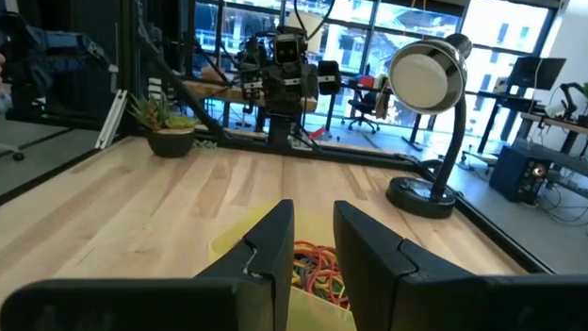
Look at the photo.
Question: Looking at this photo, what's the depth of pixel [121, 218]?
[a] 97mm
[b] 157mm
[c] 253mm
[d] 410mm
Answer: d

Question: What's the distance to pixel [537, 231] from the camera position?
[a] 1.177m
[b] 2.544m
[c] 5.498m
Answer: b

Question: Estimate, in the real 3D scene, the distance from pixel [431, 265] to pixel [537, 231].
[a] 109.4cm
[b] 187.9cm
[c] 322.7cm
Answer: c

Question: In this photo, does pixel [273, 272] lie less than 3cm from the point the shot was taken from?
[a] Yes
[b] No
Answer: b

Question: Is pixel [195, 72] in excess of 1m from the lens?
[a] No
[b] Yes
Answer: b

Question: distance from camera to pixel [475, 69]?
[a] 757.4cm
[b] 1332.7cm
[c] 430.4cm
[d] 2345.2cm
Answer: c

